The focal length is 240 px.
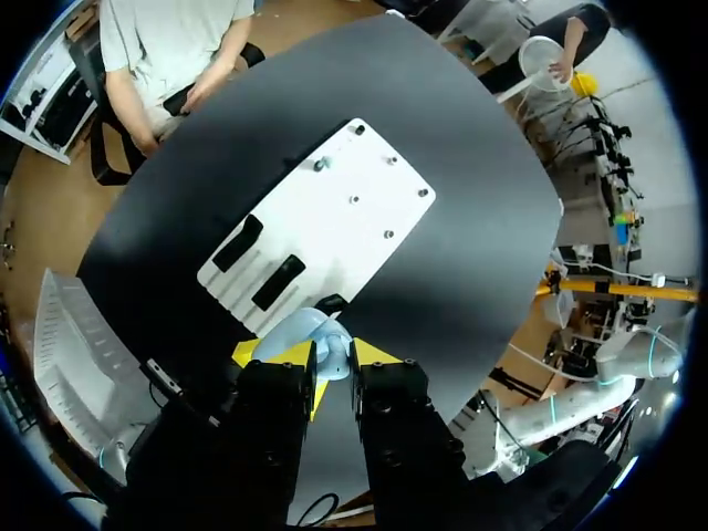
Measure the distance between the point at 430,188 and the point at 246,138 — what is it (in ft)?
0.861

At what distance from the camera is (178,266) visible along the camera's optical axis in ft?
0.790

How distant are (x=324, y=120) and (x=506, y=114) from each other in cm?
45.4

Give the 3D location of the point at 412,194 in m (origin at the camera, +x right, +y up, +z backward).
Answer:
(0.095, 0.087, -0.299)

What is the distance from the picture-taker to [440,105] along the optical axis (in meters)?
0.326

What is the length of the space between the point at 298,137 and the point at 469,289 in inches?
13.19

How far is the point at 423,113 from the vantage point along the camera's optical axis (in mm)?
317

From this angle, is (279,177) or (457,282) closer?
(279,177)

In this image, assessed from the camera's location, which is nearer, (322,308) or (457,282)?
(322,308)

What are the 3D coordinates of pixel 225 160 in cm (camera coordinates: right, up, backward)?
(-14.8, 12.4, -25.4)

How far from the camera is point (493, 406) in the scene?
0.410m

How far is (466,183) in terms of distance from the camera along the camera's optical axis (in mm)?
330

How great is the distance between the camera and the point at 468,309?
1.077ft

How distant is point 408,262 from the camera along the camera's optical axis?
30.4 cm

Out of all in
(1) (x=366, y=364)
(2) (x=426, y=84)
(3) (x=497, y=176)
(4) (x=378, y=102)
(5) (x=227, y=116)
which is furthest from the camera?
(3) (x=497, y=176)

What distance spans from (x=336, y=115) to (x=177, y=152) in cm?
22.9

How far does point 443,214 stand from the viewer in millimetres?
318

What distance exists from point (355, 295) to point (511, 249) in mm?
314

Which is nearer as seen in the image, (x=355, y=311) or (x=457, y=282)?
(x=355, y=311)

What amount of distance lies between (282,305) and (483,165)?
403mm

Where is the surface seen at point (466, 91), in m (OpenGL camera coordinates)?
(0.262, 0.352, -0.346)

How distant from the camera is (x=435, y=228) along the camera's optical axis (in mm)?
314

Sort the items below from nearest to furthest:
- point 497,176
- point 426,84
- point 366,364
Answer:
point 366,364 < point 426,84 < point 497,176
